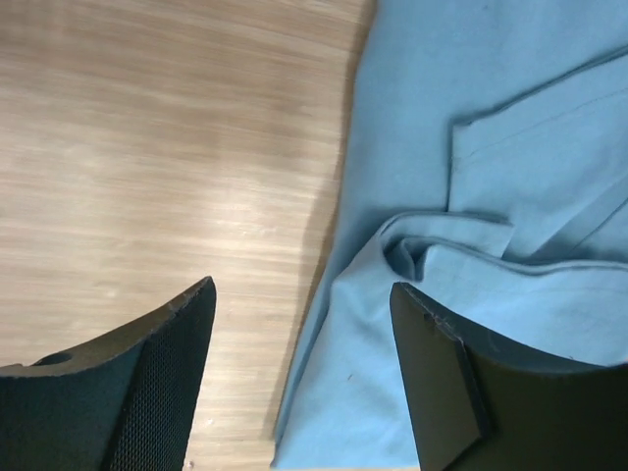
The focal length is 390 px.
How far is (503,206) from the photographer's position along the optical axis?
223 mm

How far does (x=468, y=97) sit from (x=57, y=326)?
0.262 meters

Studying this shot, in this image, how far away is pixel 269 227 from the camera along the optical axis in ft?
0.708

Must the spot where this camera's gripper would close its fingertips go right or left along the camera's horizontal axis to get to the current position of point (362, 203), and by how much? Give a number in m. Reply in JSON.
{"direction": "right", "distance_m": 0.029}

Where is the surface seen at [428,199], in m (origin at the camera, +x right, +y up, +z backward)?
(0.063, 0.021, -0.215)

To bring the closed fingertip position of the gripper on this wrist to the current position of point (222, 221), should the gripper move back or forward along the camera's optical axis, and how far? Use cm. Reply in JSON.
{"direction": "forward", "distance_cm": 6.0}

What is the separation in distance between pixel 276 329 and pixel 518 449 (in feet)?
0.656

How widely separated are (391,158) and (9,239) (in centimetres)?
20.0

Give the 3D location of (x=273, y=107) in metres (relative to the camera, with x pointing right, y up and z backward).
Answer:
(-0.020, 0.063, -0.185)

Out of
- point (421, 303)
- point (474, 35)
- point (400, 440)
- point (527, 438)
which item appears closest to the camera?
point (527, 438)

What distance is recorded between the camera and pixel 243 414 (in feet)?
0.948

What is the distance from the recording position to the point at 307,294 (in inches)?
9.62

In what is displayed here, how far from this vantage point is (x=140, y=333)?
8.9 cm

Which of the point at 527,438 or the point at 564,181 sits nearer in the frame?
the point at 527,438

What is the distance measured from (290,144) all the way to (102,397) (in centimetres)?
15.2

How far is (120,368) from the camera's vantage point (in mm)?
71

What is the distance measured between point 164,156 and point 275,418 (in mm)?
215

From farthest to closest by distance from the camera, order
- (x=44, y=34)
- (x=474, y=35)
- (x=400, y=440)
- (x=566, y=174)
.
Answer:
(x=400, y=440) → (x=566, y=174) → (x=474, y=35) → (x=44, y=34)

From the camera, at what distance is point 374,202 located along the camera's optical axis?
0.686 ft

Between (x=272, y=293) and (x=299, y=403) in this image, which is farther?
(x=299, y=403)

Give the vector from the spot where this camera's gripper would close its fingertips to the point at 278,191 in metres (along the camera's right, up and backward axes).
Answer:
(-0.016, 0.043, -0.057)

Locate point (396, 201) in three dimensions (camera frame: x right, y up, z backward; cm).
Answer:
(4.5, 2.0, -21.1)

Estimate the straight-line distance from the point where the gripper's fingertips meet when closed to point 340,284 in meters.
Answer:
0.071

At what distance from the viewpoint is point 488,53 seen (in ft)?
0.623

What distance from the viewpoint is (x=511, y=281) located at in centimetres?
23.8

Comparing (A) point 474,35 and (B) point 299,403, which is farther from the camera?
(B) point 299,403

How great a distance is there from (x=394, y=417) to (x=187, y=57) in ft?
0.890
